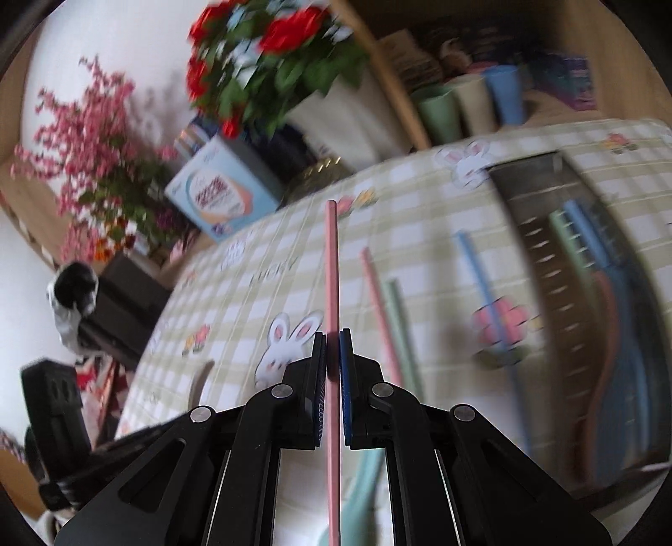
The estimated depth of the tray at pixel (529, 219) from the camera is 7in.
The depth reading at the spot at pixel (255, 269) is 16in.
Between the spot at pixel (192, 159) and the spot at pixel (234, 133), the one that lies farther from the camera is the spot at pixel (192, 159).
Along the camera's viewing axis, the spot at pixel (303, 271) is 13in out.
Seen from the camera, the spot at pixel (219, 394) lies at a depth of 11in.
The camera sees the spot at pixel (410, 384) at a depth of 7in.
